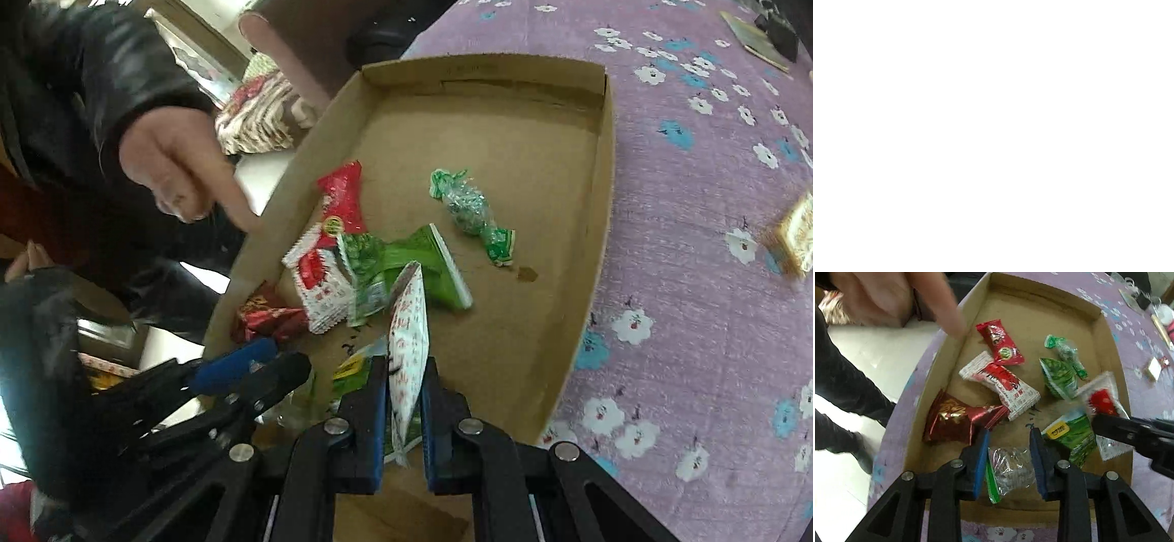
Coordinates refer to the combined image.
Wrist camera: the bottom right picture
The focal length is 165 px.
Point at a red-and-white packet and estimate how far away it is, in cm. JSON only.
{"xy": [1001, 383], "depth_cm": 14.2}
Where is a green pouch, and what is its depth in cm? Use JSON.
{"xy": [1059, 379], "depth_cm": 14.3}
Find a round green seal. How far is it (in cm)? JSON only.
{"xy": [1005, 353], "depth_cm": 16.3}
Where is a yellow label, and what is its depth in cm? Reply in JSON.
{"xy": [1057, 431], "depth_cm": 13.6}
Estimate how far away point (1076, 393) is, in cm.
14.0
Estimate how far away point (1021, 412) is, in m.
0.15
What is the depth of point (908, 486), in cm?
5.6
